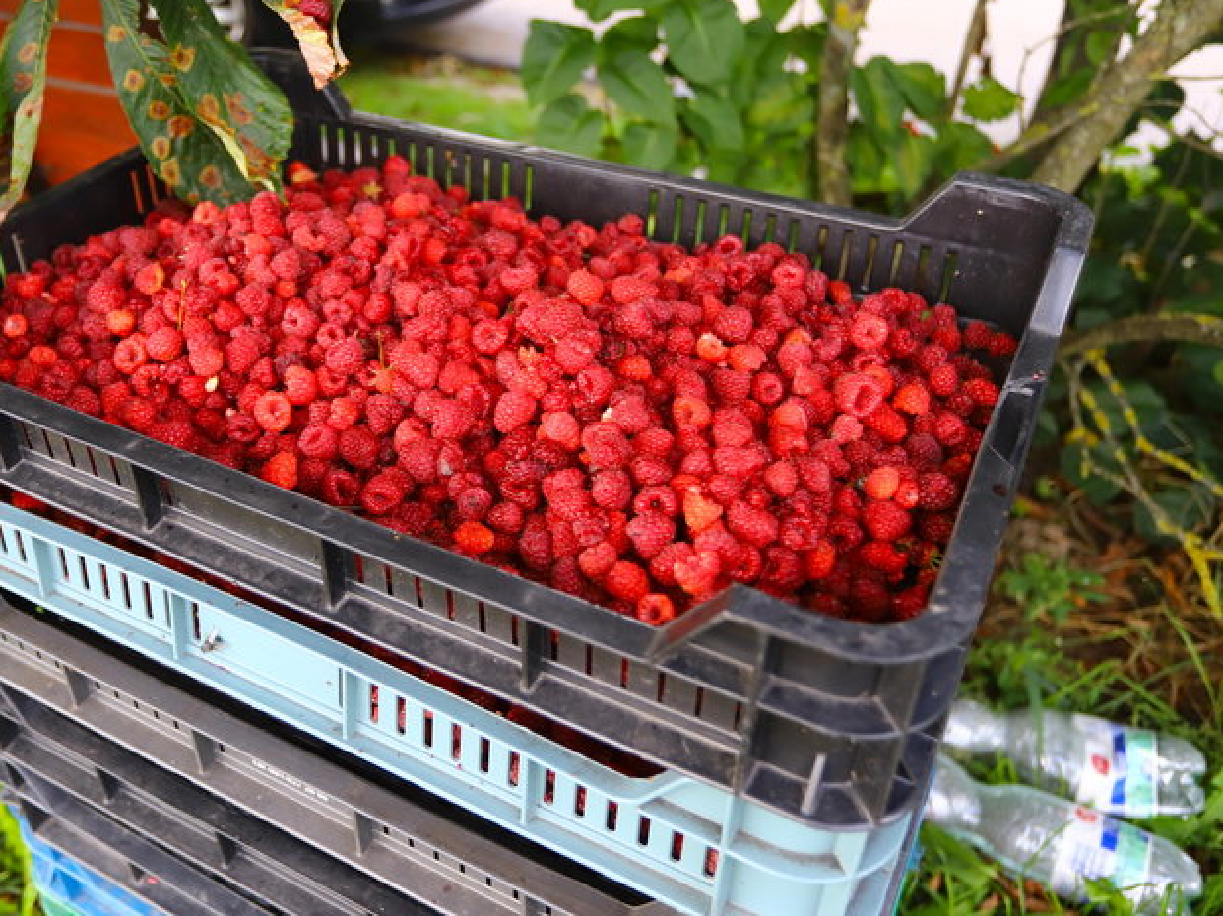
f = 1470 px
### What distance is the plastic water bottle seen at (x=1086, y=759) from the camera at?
1007 mm.

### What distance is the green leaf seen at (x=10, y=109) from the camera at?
770 mm.

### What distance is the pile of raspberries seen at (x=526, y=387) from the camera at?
705 mm.

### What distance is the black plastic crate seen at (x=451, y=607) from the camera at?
597 mm.

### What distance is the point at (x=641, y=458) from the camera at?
670 mm.

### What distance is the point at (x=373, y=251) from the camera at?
803 mm.

